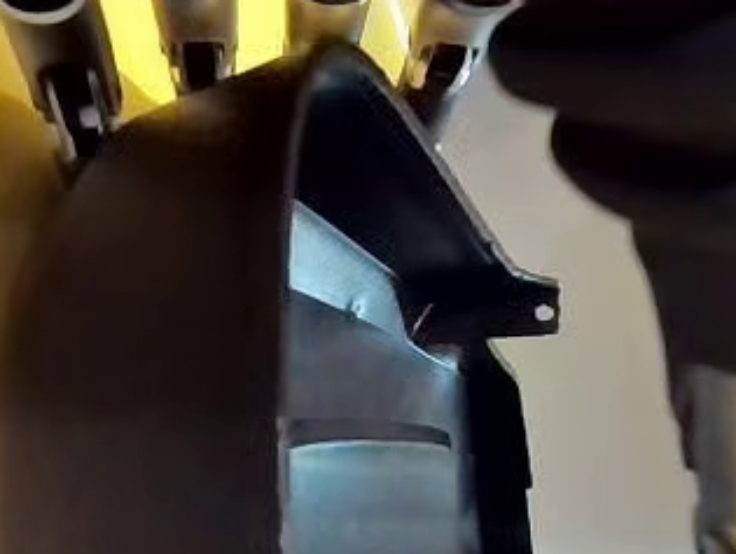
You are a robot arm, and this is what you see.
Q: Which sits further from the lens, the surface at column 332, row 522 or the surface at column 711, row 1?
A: surface at column 332, row 522
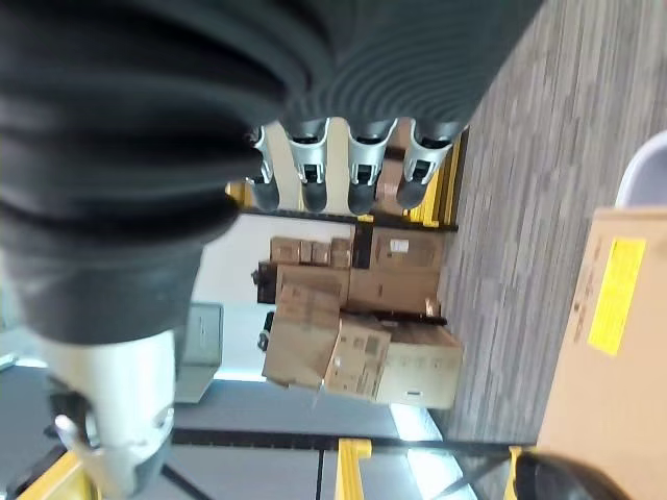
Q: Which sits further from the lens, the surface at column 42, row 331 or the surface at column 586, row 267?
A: surface at column 586, row 267
